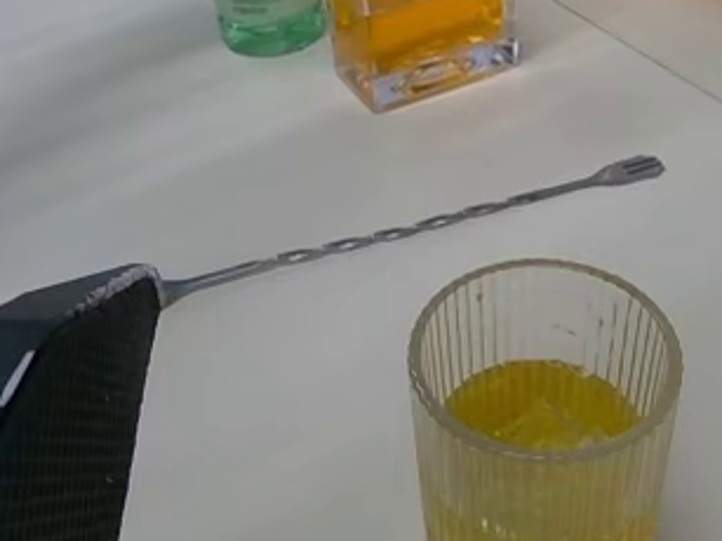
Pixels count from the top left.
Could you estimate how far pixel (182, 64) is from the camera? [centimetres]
~53.7 centimetres
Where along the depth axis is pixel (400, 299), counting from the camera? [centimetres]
~37.9 centimetres
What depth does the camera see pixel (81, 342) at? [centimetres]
~7.8 centimetres
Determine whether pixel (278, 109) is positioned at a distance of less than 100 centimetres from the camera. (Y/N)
Y
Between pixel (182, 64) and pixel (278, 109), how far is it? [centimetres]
~8.0 centimetres
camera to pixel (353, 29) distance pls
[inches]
~18.3 inches
